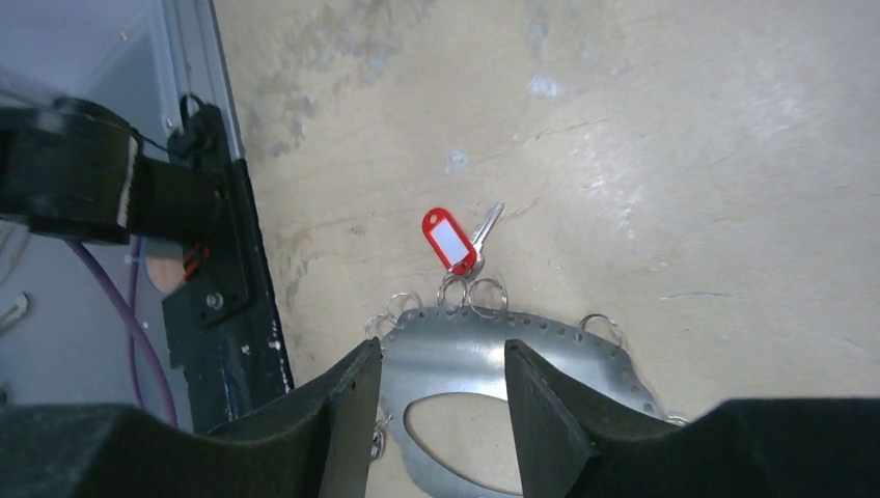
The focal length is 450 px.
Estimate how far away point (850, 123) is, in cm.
19.7
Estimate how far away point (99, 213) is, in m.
0.28
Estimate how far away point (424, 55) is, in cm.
31.5
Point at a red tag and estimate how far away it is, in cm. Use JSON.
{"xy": [450, 243], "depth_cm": 28.2}
